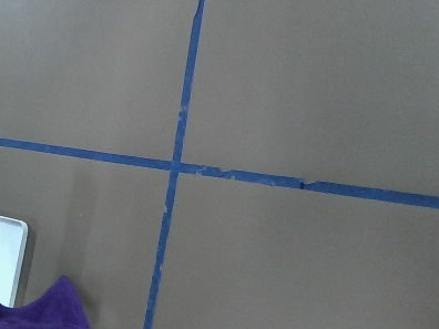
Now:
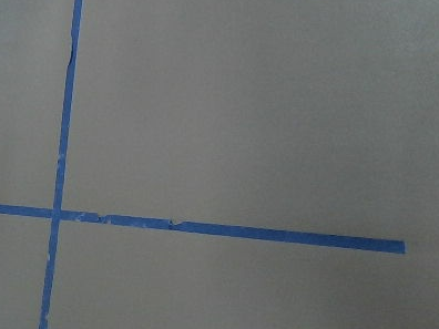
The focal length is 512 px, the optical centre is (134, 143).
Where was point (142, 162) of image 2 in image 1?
[273, 118]
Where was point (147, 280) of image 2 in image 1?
[273, 239]
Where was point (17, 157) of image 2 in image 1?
[135, 108]
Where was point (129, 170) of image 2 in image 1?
[257, 125]
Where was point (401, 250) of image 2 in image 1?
out of view
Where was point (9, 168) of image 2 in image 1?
[126, 119]
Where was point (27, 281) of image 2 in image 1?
[141, 232]
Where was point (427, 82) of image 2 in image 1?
out of view
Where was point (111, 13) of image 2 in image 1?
out of view
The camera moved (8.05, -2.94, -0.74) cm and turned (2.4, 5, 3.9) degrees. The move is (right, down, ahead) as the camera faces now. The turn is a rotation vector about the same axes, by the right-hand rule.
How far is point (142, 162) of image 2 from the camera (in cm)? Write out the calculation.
Same point in image 1: (273, 118)
Lens distortion: small
Corrected for the turn = (273, 118) rotated by (-2.4, -5, -3.9) degrees = (225, 132)
Parallax in x = 225 - 142 = 83 px
Pixels from centre = 225 - 134 = 91 px
Depth = (focal length × move right - pixels from centre × move ahead) / parallax = (512 × 8.05 - 91 × (-0.74)) / 83 = (4121.6 - (-67.34)) / 83 = 4188.94 / 83 = 50.5 cm
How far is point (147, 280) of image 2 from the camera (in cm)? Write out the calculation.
Same point in image 1: (273, 239)
Lens distortion: small
Corrected for the turn = (273, 239) rotated by (-2.4, -5, -3.9) degrees = (234, 251)
Parallax in x = 234 - 147 = 87 px
Pixels from centre = 234 - 134 = 100 px
Depth = (focal length × move right - pixels from centre × move ahead) / parallax = (512 × 8.05 - 100 × (-0.74)) / 87 = (4121.6 - (-74)) / 87 = 4195.6 / 87 = 48.2 cm
